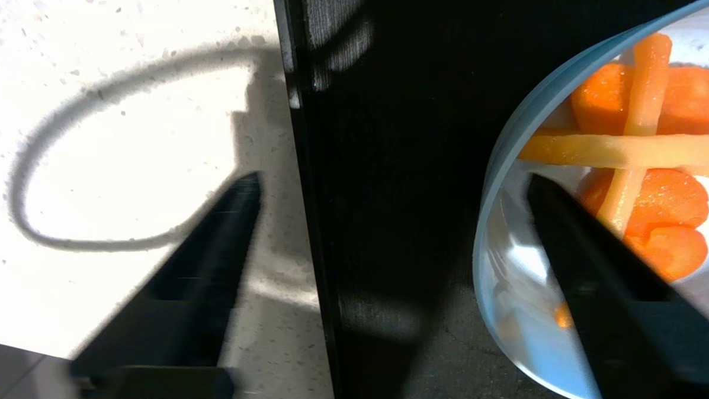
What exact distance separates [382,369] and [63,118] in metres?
0.176

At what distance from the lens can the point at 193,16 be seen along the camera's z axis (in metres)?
0.131

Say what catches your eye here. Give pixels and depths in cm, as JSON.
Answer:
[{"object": "scraps", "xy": [665, 205], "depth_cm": 12.1}, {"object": "tray", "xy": [398, 103], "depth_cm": 13.3}, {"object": "dish", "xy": [516, 317], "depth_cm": 12.5}]

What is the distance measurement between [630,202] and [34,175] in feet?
0.737

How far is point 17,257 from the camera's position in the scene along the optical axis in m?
0.183

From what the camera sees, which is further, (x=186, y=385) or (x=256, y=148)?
(x=256, y=148)

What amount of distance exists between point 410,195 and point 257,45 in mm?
77

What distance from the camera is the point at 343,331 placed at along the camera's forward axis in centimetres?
18.1

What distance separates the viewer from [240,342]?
19.7cm

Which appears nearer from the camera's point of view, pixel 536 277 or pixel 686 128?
pixel 686 128

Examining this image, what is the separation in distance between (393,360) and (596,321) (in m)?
0.121

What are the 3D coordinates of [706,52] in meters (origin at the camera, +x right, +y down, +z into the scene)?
(0.104, -0.043, 0.111)

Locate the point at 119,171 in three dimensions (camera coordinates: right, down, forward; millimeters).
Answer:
(-96, -11, 159)

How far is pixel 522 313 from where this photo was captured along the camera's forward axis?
0.421 feet

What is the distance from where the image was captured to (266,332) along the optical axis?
19.2 centimetres

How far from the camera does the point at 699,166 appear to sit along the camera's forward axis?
0.353 ft

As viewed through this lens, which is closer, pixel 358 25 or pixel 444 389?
pixel 358 25

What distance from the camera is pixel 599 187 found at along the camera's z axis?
0.407ft
